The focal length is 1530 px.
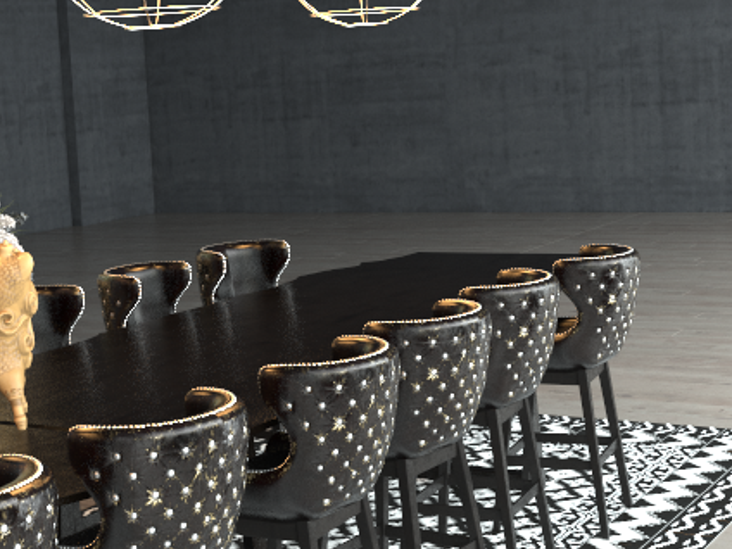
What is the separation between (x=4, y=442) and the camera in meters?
4.05

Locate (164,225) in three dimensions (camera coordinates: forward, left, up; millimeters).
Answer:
(19508, 2580, 631)

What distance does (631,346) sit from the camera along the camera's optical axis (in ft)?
32.8

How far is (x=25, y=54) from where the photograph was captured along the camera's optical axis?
19112mm

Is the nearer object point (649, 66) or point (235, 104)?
point (649, 66)

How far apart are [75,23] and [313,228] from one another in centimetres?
449

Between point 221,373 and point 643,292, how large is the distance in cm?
772

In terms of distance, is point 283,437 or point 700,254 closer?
point 283,437

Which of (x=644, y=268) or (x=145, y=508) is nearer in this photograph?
(x=145, y=508)

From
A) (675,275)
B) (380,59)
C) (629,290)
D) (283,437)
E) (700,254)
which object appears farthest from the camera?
(380,59)

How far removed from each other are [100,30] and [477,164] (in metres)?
5.40

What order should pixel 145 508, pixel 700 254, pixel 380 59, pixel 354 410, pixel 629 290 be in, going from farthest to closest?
pixel 380 59 → pixel 700 254 → pixel 629 290 → pixel 354 410 → pixel 145 508

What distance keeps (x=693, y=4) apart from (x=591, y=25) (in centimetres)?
119

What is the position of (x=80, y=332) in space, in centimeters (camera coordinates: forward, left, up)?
(1145, 216, -44)

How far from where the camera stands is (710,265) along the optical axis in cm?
1350

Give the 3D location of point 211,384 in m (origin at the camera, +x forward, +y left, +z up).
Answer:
(4.72, 0.48, -0.34)

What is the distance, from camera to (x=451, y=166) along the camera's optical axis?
19159 millimetres

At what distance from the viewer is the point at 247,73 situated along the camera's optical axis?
2036 centimetres

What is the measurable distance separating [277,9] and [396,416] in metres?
15.8

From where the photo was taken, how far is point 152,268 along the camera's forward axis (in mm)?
6429

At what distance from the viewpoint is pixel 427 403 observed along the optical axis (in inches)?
185

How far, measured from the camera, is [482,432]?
25.7ft

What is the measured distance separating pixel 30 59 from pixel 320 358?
49.4 ft
